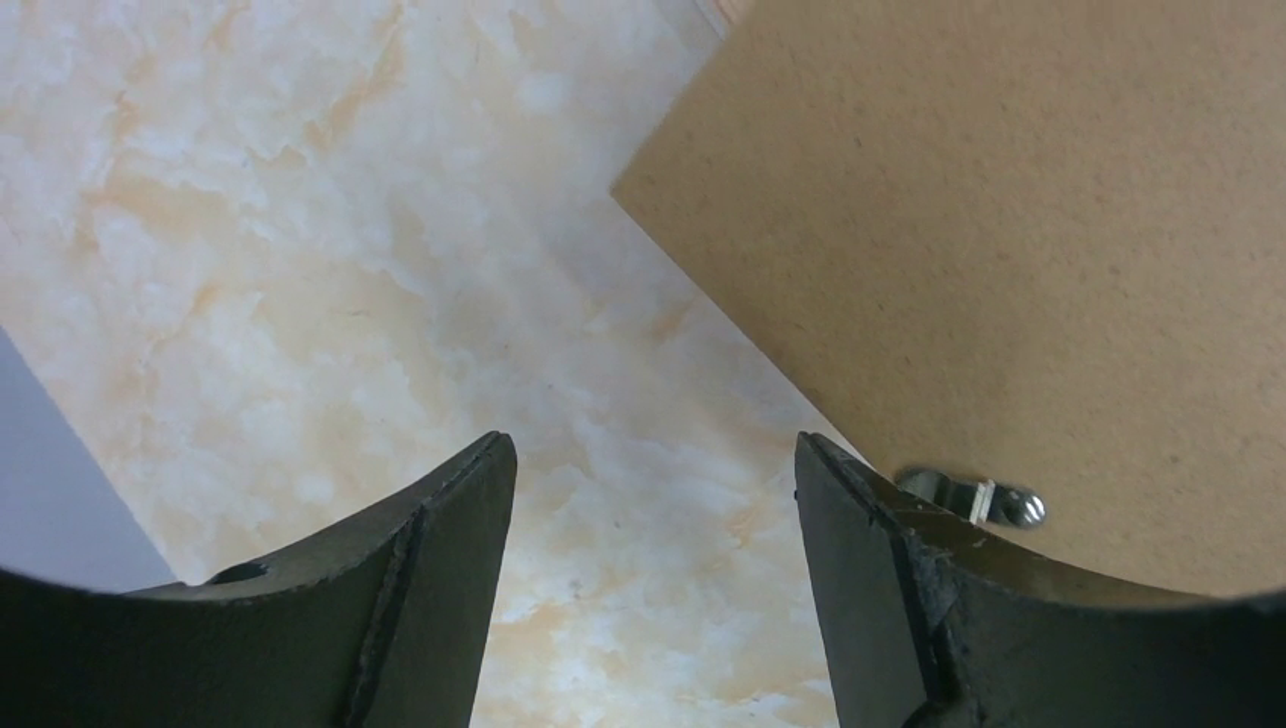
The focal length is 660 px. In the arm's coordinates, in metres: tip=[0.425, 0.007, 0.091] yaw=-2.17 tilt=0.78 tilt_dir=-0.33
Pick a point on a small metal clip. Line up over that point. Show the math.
Small metal clip: pixel (989, 501)
Spot straight below the gripper: (707, 396)
Error right in the picture ≈ 0.088 m
Error up in the picture ≈ -0.027 m
Picture right, in the arm's axes = (cos(yaw), sin(yaw)) = (cos(-2.17), sin(-2.17)) = (-0.564, -0.826)
Picture up, in the arm's axes = (-sin(yaw), cos(yaw)) = (0.826, -0.564)
Move = error right × picture right + error up × picture up = 0.088 × (-0.564, -0.826) + (-0.027) × (0.826, -0.564) = (-0.072, -0.057) m
New position = tip + move = (0.425, 0.007) + (-0.072, -0.057) = (0.353, -0.050) m
Length of the move = √((-0.072)² + (-0.057)²) = 0.092 m
Lined up before moving (within 0.02 m)? 0.092 ≥ 0.02, so no
